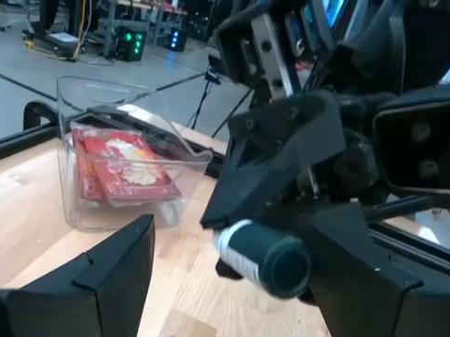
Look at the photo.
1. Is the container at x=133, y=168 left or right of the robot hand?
left
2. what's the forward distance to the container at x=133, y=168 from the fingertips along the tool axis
283 mm
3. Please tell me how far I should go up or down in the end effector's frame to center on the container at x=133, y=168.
down 78 mm
